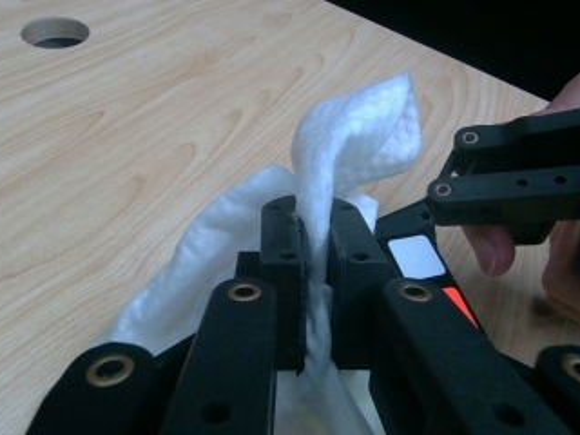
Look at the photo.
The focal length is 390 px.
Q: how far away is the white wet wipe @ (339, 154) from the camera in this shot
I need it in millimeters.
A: 113
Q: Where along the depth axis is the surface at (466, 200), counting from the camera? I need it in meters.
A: 0.145
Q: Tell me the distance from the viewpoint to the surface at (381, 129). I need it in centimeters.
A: 11.6
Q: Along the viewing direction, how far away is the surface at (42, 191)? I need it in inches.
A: 8.1
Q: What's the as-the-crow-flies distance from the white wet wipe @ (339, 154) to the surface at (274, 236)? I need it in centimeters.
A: 3.8
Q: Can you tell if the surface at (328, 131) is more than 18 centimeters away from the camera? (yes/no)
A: No.
